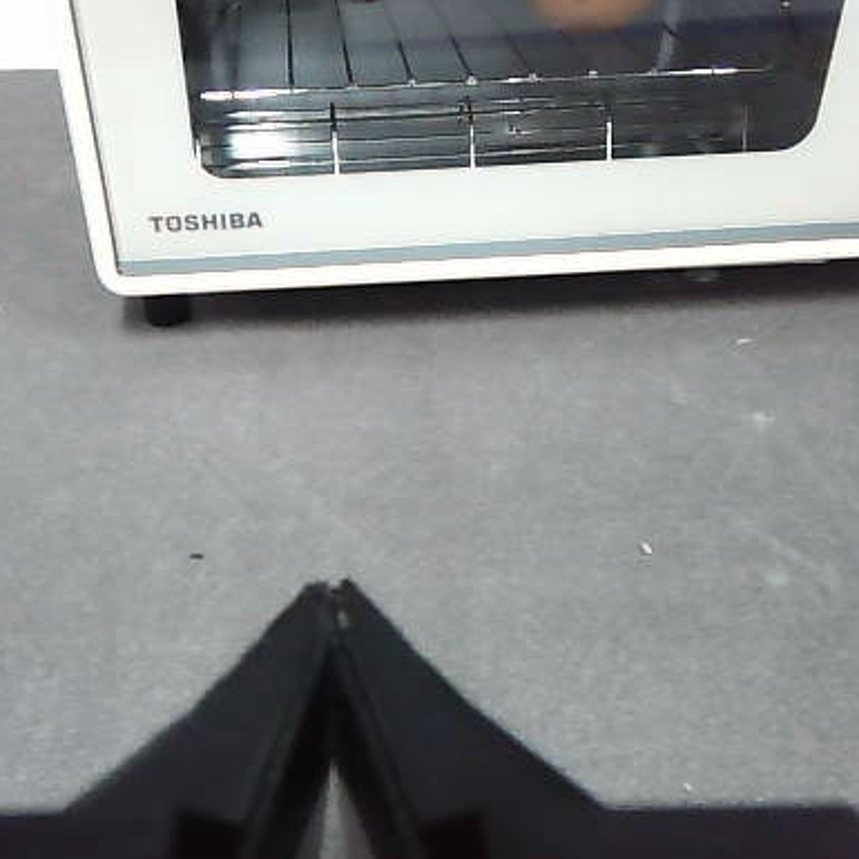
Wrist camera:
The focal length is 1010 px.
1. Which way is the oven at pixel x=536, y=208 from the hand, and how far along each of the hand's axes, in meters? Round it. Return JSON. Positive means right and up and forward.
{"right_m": 0.08, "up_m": 0.01, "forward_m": 0.28}
